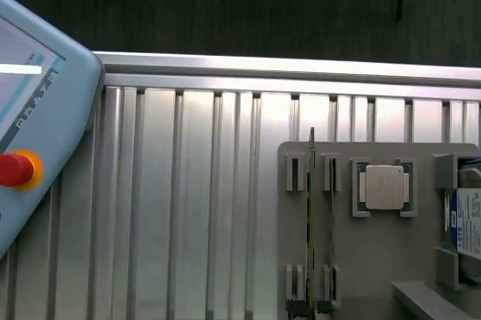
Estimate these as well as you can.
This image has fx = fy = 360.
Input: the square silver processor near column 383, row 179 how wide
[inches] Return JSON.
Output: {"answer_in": 1.5}
